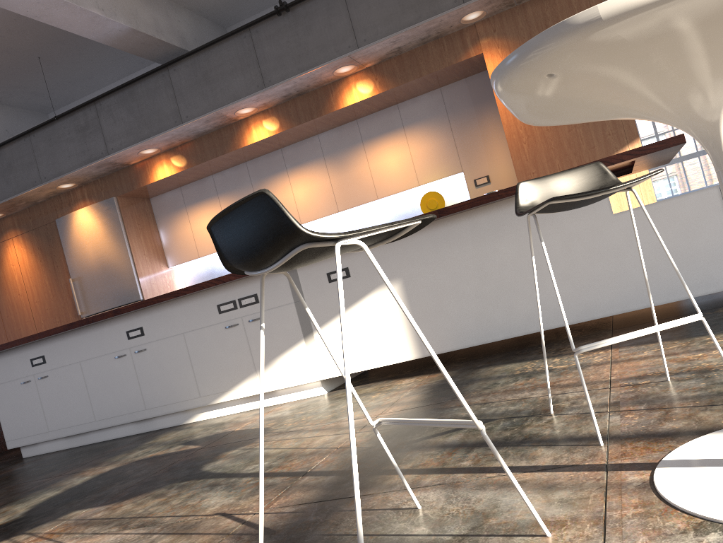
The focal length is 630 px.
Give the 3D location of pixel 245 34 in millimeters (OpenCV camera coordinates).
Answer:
(-1368, -2391, 5982)

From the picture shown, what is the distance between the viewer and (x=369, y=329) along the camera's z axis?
405 cm

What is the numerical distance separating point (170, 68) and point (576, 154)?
4.07m

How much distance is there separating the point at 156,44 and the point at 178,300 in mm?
3009

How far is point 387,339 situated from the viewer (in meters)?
4.02

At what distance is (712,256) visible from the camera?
3.34 metres

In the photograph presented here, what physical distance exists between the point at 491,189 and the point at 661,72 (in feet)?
17.2

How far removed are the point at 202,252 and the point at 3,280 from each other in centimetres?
273

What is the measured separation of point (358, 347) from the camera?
409cm

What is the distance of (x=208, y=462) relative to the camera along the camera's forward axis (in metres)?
3.04

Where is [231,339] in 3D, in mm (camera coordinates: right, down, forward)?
(-1108, 385, 4417)

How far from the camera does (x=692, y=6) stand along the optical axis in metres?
1.00

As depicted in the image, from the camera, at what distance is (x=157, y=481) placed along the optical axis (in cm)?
290

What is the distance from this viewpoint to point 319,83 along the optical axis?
20.3 ft

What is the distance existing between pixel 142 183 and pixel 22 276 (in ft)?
7.33

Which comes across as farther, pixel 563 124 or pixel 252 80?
pixel 252 80

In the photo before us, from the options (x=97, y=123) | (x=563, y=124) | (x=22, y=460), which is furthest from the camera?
(x=97, y=123)

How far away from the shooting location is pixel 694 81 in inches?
47.1

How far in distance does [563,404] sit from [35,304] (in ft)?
24.7

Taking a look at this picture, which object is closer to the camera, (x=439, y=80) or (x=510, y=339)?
(x=510, y=339)

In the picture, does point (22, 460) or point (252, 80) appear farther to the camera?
point (252, 80)

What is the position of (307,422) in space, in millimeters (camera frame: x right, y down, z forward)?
(-436, 742, 3386)

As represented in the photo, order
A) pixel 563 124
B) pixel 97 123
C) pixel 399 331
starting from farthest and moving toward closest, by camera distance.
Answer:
1. pixel 97 123
2. pixel 399 331
3. pixel 563 124
